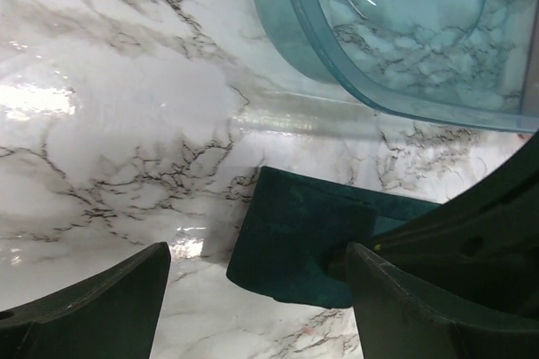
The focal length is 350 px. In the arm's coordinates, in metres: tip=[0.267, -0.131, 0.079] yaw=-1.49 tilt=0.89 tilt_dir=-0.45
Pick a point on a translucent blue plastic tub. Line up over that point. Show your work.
Translucent blue plastic tub: at (432, 56)
Going straight down, the gripper lands at: (200, 225)
Error right in the image ~ 0.202 m
Error up in the image ~ 0.122 m
Image right, in the arm's axes = (cos(yaw), sin(yaw)) = (cos(-1.49), sin(-1.49)) = (0.081, -0.997)
Image up, in the arm's axes = (-sin(yaw), cos(yaw)) = (0.997, 0.081)
Move = error right * image right + error up * image up = 0.202 * (0.081, -0.997) + 0.122 * (0.997, 0.081) = (0.138, -0.192) m
New position = tip + move = (0.267, -0.131) + (0.138, -0.192) = (0.405, -0.323) m
Length of the move = sqrt(0.138**2 + (-0.192)**2) = 0.236 m
Lined up already (within 0.02 m)? 0.236 >= 0.02, so no
